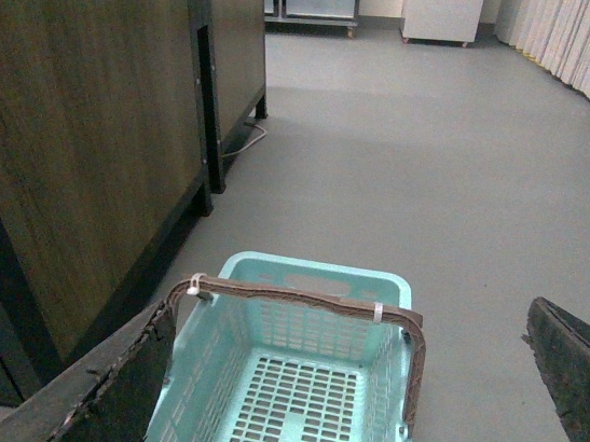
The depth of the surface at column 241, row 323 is 71 centimeters.
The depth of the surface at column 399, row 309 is 44 centimeters.
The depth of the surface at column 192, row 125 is 100 centimeters.
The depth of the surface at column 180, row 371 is 50 centimeters.
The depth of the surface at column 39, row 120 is 50 centimeters.
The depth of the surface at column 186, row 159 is 98 centimeters.
